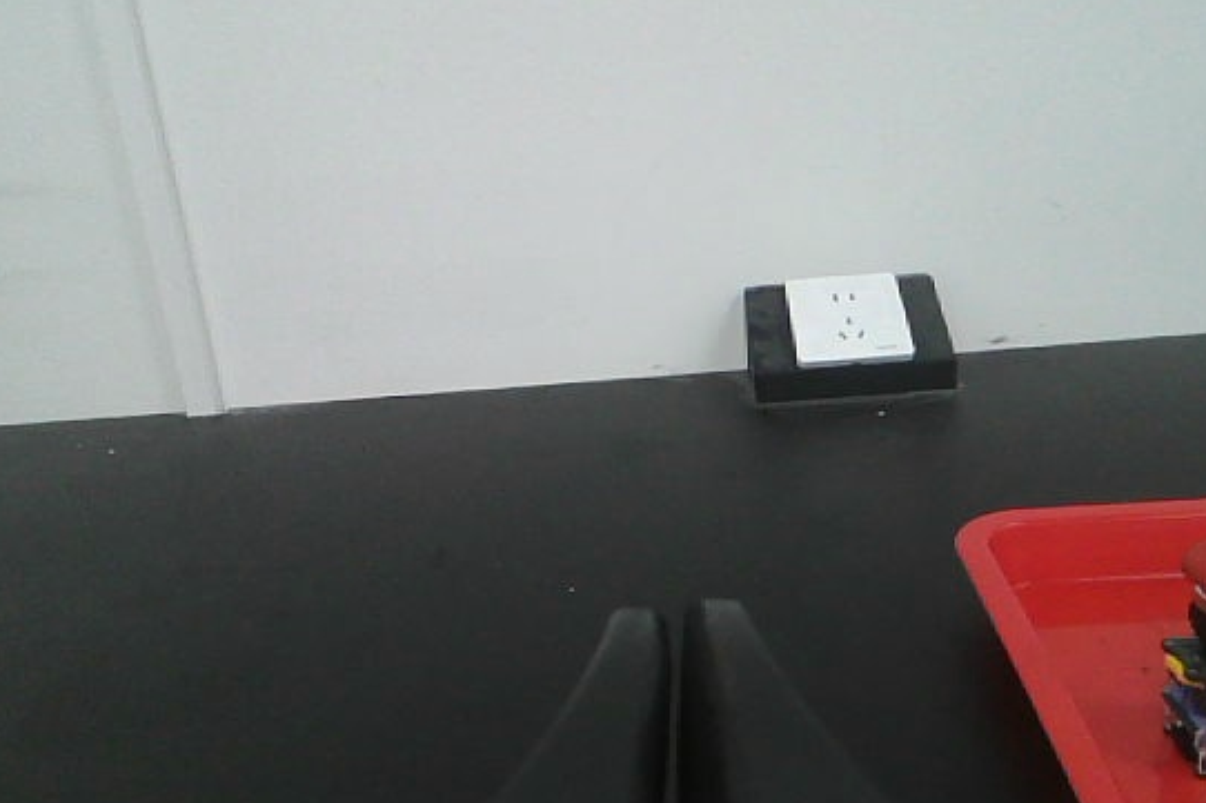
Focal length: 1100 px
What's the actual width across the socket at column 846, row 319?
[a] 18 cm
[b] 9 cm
[b] 9 cm
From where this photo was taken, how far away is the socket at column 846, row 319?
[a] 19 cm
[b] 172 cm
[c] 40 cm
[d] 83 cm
[d] 83 cm
